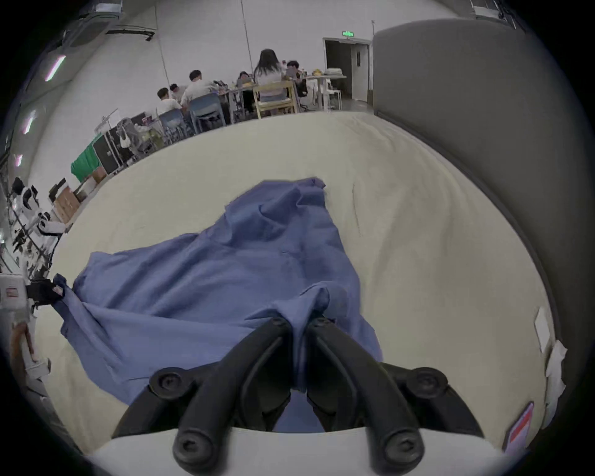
Determine whether the spot at pixel (405, 294) or the spot at pixel (174, 192) is closer to the camera.
the spot at pixel (405, 294)

Is the distance from the camera to the spot at pixel (266, 243) greater than the distance to the spot at pixel (318, 105)?
no

From the camera, how far is the spot at pixel (156, 146)?
around 2593 millimeters

What is the distance between the spot at pixel (266, 243) and the spot at pixel (202, 131), measured point to point?
around 3133 millimeters

Which of the spot at pixel (229, 137) and the spot at pixel (202, 131) is at the front, depth-wise?
the spot at pixel (229, 137)

Give an estimate of the distance between the spot at pixel (229, 137) and the spot at pixel (156, 146).
around 3656 millimeters

